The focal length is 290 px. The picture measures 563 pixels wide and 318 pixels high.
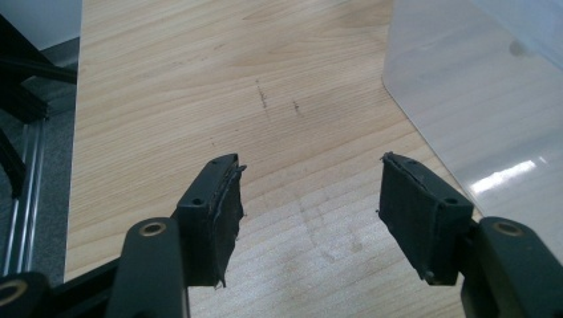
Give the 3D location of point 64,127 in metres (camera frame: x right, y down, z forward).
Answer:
(-0.831, -0.117, 1.090)

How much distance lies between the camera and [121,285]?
0.051m

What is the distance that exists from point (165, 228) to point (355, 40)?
0.213m

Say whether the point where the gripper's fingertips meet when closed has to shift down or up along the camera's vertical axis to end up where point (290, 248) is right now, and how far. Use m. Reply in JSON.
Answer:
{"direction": "down", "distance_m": 0.042}

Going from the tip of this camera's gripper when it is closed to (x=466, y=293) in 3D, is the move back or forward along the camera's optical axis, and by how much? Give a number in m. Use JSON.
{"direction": "back", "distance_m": 0.044}

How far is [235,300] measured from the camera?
15.1 centimetres

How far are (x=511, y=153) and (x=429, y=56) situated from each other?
0.060 metres

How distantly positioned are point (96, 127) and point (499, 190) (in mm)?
269

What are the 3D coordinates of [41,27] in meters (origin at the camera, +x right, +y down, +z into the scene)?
(-0.981, -0.538, 1.168)

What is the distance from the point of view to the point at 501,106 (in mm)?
115

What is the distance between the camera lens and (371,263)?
149 millimetres

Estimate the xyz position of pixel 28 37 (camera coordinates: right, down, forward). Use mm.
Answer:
(-1046, -499, 1181)

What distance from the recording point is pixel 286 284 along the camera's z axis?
0.494ft

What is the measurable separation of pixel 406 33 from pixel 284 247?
13.5 centimetres

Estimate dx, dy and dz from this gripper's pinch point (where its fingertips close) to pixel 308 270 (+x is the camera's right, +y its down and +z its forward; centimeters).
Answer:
(0.4, 5.2, 3.9)

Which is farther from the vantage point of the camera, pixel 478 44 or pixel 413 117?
pixel 413 117

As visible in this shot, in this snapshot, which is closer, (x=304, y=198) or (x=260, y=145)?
(x=304, y=198)

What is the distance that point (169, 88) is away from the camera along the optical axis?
0.773ft

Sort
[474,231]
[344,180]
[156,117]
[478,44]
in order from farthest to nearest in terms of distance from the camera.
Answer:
[156,117] → [344,180] → [478,44] → [474,231]

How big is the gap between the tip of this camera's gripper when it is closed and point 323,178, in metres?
0.065

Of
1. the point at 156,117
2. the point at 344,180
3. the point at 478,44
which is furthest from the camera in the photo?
the point at 156,117

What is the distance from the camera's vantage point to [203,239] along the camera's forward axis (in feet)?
0.234

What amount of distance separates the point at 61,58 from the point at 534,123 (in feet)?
5.382

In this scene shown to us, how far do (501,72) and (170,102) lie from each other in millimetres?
209

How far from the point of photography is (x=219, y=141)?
202 mm

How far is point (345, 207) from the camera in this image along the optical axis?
0.165 m
